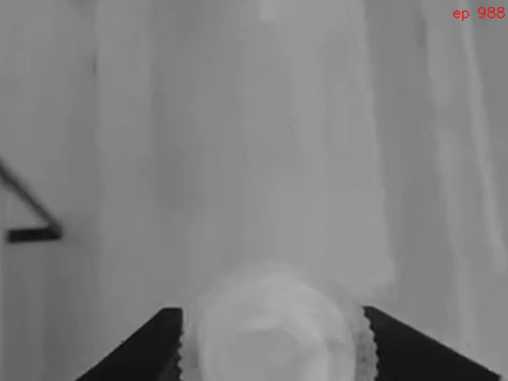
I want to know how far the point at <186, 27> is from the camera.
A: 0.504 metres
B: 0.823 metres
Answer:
A
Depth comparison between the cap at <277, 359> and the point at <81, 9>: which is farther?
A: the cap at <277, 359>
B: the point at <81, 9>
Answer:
B
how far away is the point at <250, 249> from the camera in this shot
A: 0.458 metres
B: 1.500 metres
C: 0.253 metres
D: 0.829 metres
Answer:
A
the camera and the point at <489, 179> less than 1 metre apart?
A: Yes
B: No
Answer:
A
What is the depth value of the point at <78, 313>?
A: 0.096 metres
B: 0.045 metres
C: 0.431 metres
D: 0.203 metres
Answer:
C
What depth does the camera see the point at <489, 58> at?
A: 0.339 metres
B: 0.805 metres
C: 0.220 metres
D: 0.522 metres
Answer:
D
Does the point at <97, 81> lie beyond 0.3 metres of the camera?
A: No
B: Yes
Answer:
B
